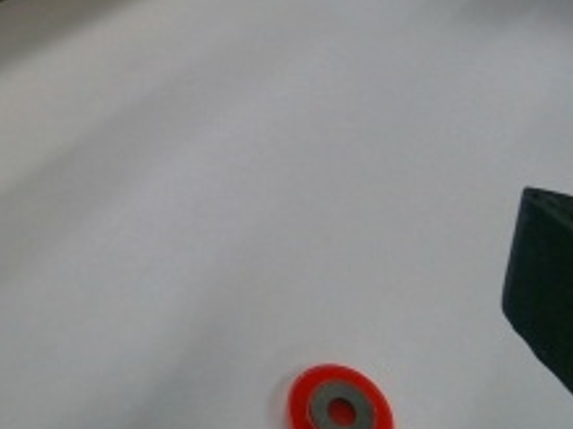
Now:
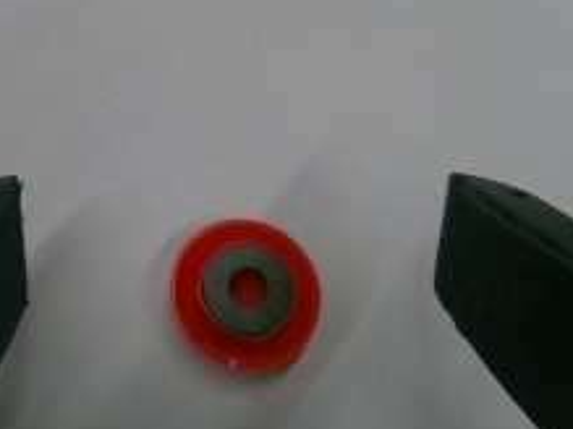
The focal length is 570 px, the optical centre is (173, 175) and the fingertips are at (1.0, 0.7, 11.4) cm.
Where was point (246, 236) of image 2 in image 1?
[339, 376]
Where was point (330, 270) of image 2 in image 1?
[400, 403]
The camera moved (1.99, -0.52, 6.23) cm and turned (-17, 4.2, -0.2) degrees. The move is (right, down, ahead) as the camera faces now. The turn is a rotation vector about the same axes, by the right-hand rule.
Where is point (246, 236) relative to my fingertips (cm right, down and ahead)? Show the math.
In image 1: (339, 376)
Lens distortion: small
With the camera's turn undone = (339, 376) rotated by (17, -4.2, 0.2) degrees = (286, 198)
Shift in x = 286 - 246 = 40 px
Pixels from centre = 286 - 173 = 113 px
Depth = (focal length * move right - pixels from centre * move ahead) / shift = (570 * 1.99 - 113 * 6.23) / 40 = (1134.3 - 703.99) / 40 = 430.31 / 40 = 10.8 cm
Right of the camera = (x - centre x) * depth / focal length = (246 - 173) * 10.8 / 570 = 1.4 cm
Down from the camera = (y - centre y) * depth / focal length = (236 - 175) * 10.8 / 570 = 1.2 cm
Offset = (right, down, depth) - fingertips = (1.4, 1.2, 10.8) - (1.0, 0.7, 11.4) = (0.4, 0.5, -0.6) cm
Is that point where the fingertips would close? yes
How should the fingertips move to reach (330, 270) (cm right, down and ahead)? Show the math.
In image 1: (400, 403)
Lens distortion: small
With the camera's turn undone = (400, 403) rotated by (17, -4.2, 0.2) degrees = (339, 220)
Shift in y = 220 - 270 = -50 px
Pixels from centre = 220 - 175 = 45 px
Depth = (focal length * move down - pixels from centre * move ahead) / shift = (570 * (-0.52) - 45 * 6.23) / (-50) = (-296.4 - 280.35) / (-50) = -576.75 / (-50) = 11.5 cm
Right of the camera = (x - centre x) * depth / focal length = (330 - 173) * 11.5 / 570 = 3.2 cm
Down from the camera = (y - centre y) * depth / focal length = (270 - 175) * 11.5 / 570 = 1.9 cm
Offset = (right, down, depth) - fingertips = (3.2, 1.9, 11.5) - (1.0, 0.7, 11.4) = (2.2, 1.2, 0.1) cm
Is that point where the fingertips would close? maybe
